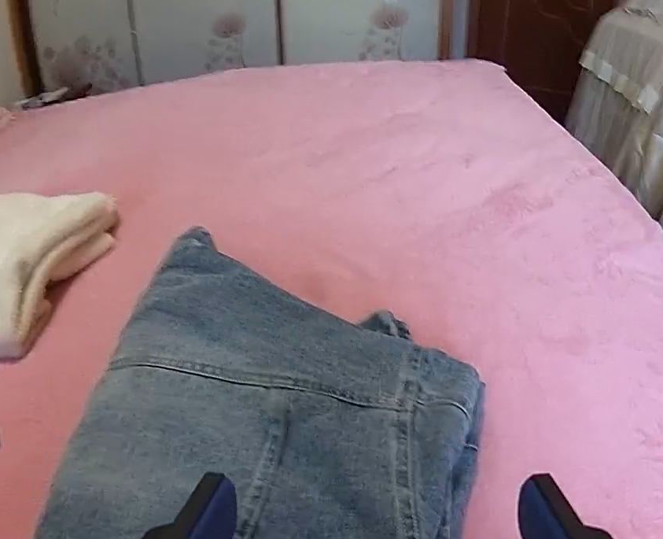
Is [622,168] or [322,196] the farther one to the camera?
[622,168]

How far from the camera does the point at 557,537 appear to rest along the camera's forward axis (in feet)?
0.256

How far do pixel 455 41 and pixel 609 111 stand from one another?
35.68 inches

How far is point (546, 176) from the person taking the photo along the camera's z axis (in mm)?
665

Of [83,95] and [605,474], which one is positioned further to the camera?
[83,95]

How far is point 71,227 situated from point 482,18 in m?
2.611

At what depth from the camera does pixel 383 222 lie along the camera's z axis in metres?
0.575

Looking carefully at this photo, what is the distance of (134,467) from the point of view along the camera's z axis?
0.277 metres

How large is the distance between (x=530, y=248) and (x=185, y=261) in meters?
0.369

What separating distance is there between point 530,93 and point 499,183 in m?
2.408

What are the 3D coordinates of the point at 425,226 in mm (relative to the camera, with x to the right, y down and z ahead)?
(109, -52, 560)

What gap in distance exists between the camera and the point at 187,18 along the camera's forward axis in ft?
6.458

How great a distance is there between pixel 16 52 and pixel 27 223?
7.184 ft

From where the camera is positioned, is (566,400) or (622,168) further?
(622,168)

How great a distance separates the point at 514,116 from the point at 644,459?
79.9 cm

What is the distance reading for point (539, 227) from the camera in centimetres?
54.5

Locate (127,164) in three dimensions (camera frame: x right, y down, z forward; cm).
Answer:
(-39.2, -21.2, 85.9)

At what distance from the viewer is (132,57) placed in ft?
6.826

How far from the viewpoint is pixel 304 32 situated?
78.60 inches

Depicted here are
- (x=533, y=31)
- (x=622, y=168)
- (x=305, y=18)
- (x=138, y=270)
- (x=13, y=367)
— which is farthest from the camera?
(x=533, y=31)

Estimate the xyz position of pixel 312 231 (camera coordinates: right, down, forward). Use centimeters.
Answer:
(-2.2, -4.5, 57.0)

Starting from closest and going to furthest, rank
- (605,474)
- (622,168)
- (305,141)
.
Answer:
1. (605,474)
2. (305,141)
3. (622,168)

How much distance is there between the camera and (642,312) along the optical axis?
1.355 ft
